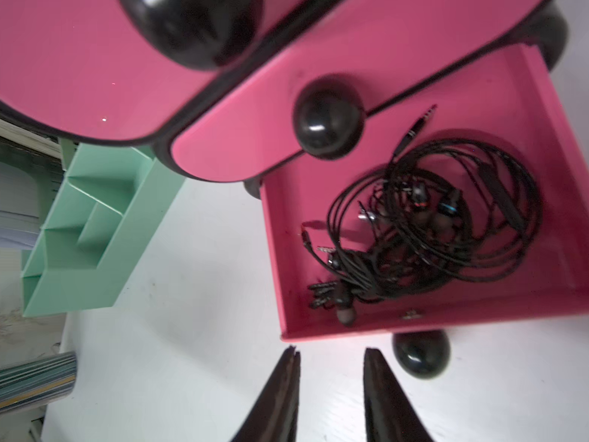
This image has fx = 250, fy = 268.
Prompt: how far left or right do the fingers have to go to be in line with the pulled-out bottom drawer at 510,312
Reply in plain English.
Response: The sideways correction needed to align the end effector with the pulled-out bottom drawer at 510,312 is 7.9 centimeters to the right.

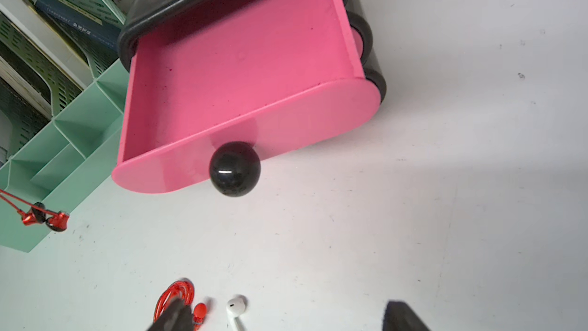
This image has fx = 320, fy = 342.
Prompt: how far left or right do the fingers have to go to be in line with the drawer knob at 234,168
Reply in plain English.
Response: The sideways correction needed to align the end effector with the drawer knob at 234,168 is 2.8 centimeters to the left.

